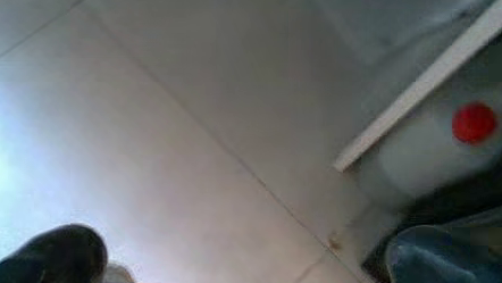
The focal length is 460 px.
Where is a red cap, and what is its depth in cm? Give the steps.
Position in the image: (470, 125)
Opposite edges: (462, 106), (484, 139)
Size in the image = √((484 - 462)² + (139 - 106)²) = 40 px
True size ≈ 4.4 cm
Distance from the camera = focal length × true size / size in the image = 460 × 4.4 / 40 = 50.6 cm
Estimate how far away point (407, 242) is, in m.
0.091
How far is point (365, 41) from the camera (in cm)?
81.8
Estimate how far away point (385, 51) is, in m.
0.818
